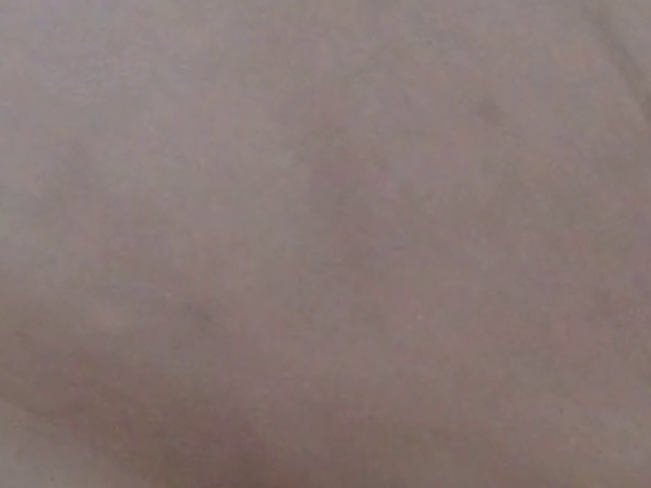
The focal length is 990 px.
Let me know the depth of the point at (x=245, y=114).
a. 21 cm b. 10 cm
b. 10 cm
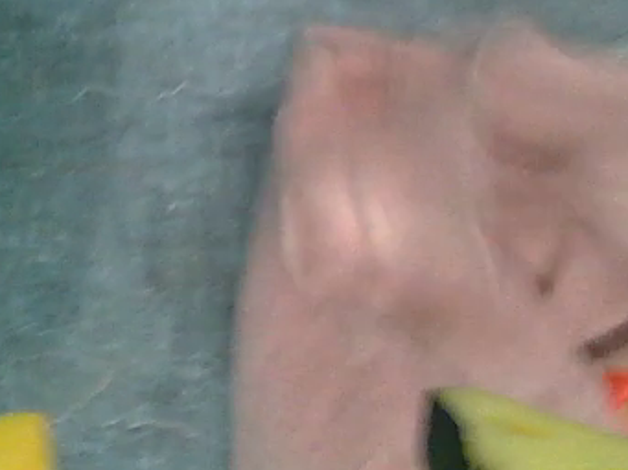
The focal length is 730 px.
Let me know the depth of the point at (x=385, y=85).
a. 11 cm b. 21 cm c. 6 cm
b. 21 cm
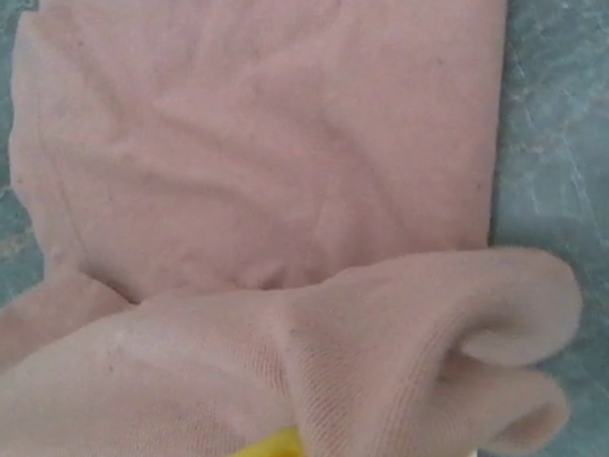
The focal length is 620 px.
Let me know the depth of the point at (x=198, y=258).
a. 14 cm b. 27 cm c. 4 cm d. 7 cm
b. 27 cm
